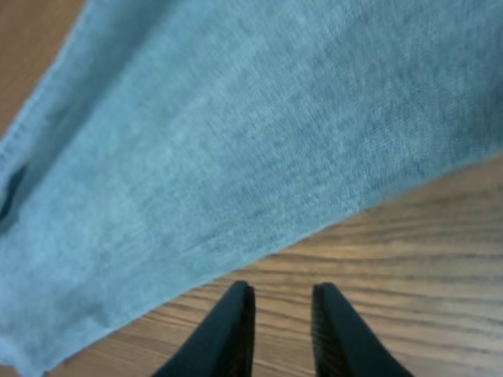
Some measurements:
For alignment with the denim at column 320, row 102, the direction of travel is right.
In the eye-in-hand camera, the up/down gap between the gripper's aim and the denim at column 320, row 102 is 2.8cm up.
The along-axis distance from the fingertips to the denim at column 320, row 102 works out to 7.7cm.
